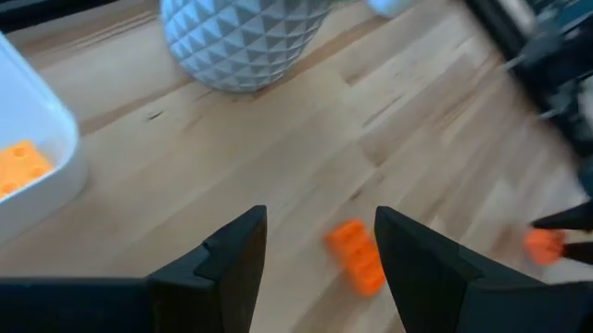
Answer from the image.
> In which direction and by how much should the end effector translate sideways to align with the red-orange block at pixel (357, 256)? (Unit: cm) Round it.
Right 4 centimetres.
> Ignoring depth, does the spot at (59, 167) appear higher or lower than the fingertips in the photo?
Higher.
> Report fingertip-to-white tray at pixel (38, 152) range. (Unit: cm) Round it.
20 centimetres.
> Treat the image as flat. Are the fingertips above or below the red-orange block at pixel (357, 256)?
Above.
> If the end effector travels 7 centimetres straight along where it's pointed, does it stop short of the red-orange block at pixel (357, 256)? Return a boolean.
True
